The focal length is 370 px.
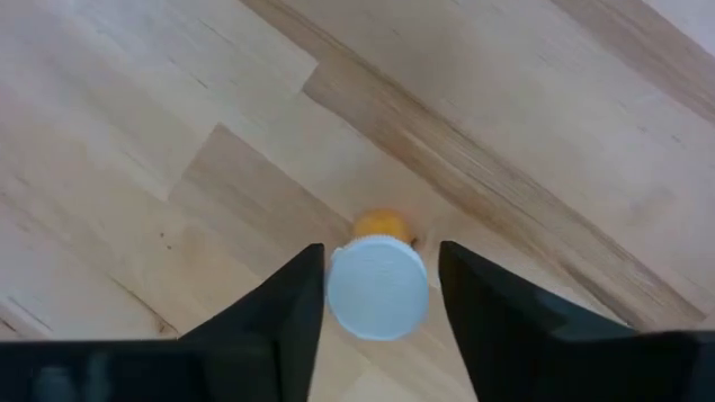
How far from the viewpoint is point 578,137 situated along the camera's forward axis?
0.449ft

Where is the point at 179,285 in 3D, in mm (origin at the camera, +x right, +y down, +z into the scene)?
(-81, 38, 165)

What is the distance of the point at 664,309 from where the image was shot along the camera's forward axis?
0.466 ft

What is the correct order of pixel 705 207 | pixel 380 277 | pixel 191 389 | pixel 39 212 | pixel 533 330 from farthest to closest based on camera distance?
pixel 39 212, pixel 705 207, pixel 380 277, pixel 533 330, pixel 191 389

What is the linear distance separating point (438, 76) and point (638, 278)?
0.110 meters

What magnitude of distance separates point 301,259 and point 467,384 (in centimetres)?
10.8

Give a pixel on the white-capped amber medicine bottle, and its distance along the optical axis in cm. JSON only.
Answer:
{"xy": [378, 287], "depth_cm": 9.1}

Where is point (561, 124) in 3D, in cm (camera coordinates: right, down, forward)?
(7.6, -2.9, 13.7)

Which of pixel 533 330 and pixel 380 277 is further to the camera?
pixel 380 277

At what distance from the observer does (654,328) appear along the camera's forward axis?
5.66 inches

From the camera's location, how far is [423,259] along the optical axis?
15.0 cm

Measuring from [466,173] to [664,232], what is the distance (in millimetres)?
77

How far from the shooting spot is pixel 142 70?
15.2 cm

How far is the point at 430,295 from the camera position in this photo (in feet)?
0.498

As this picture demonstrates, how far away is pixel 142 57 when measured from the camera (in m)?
0.151

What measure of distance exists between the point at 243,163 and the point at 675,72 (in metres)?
0.165

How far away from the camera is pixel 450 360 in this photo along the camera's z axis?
0.155 meters

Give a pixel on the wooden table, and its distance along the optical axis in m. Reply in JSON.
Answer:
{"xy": [132, 124], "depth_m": 0.156}

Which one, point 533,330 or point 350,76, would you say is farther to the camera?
point 350,76
